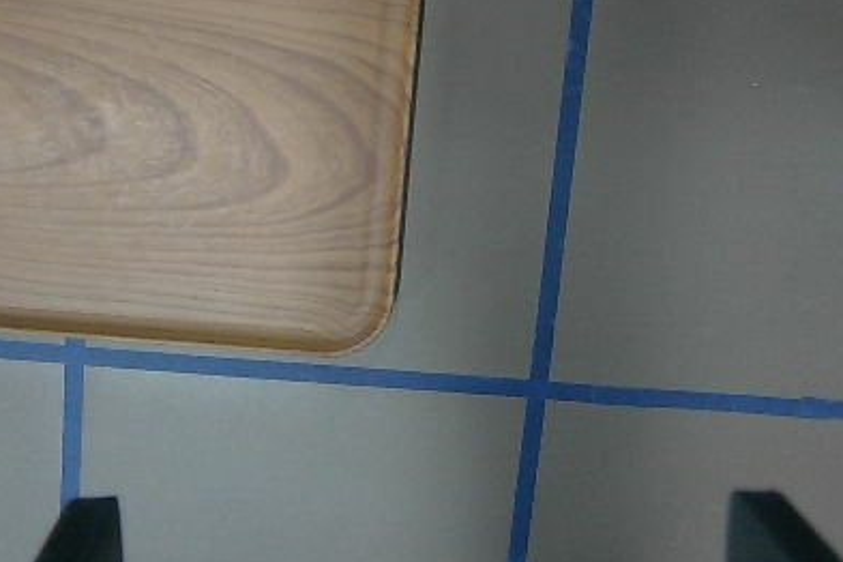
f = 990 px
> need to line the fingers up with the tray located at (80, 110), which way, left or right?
left
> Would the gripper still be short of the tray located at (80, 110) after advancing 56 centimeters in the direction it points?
no
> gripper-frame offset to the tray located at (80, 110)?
left by 14.2 centimeters, up by 4.8 centimeters, forward by 33.8 centimeters
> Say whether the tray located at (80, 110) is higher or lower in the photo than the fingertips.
higher
